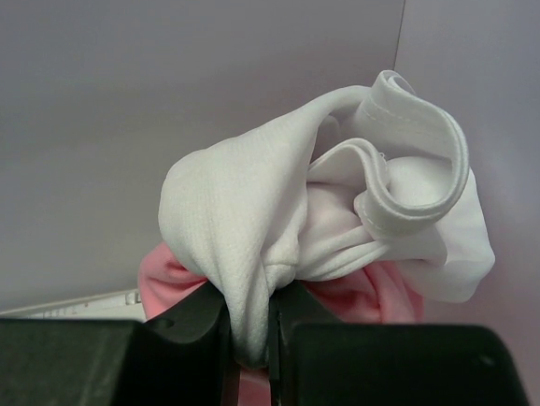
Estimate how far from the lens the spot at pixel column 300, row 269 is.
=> about 10.8 centimeters
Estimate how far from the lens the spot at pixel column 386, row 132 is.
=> about 12.8 centimeters
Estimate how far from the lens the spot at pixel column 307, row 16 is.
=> about 33.2 centimeters
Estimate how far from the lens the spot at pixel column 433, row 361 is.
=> about 3.1 centimeters
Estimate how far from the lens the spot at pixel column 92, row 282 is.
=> about 62.2 centimeters
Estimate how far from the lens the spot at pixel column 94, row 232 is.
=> about 52.5 centimeters
